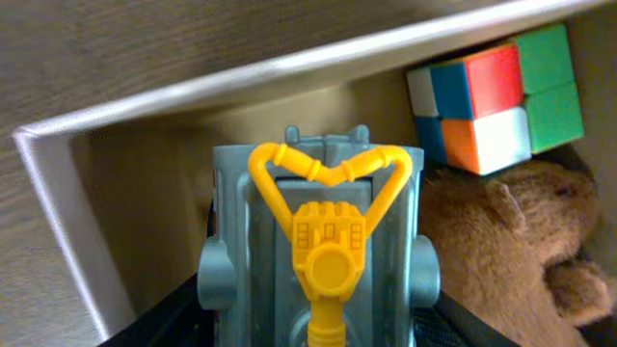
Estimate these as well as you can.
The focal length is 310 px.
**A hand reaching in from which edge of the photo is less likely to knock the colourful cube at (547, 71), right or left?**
left

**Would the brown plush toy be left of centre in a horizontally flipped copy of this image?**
yes

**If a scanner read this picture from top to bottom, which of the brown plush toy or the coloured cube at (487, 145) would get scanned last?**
the brown plush toy

